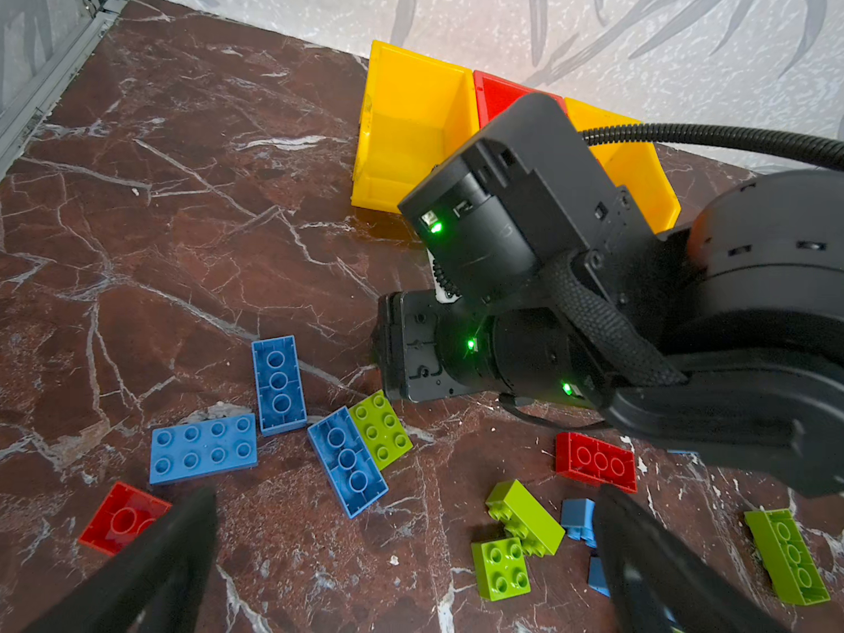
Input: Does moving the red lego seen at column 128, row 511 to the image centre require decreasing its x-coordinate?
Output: no
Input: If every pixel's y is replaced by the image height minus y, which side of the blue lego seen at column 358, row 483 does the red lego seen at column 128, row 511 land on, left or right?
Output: left
